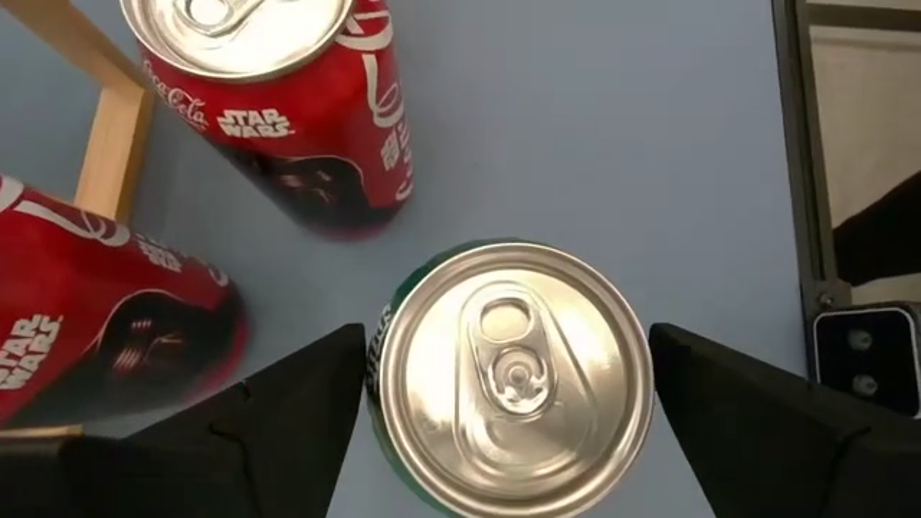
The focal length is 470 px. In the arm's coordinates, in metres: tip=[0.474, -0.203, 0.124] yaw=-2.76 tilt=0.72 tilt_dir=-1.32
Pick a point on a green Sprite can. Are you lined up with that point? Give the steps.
Green Sprite can: pixel (507, 377)
Where the gripper would land if lowered straight down: (507, 345)
Offset right in the image: about -0.005 m
Offset up in the image: about -0.009 m
Image right, in the arm's axes = (cos(yaw), sin(yaw)) = (cos(-2.76), sin(-2.76)) = (-0.928, -0.372)
Image up, in the arm's axes = (-sin(yaw), cos(yaw)) = (0.372, -0.928)
Move = offset right * image right + offset up * image up = -0.005 * (-0.928, -0.372) + (-0.009) * (0.372, -0.928) = (0.001, 0.010) m
Target = tip + move = (0.474, -0.203) + (0.001, 0.010) = (0.475, -0.193) m
Distance to move = sqrt(0.001^2 + 0.010^2) = 0.010 m
Lined up (within 0.02 m)? 0.010 < 0.02, so yes
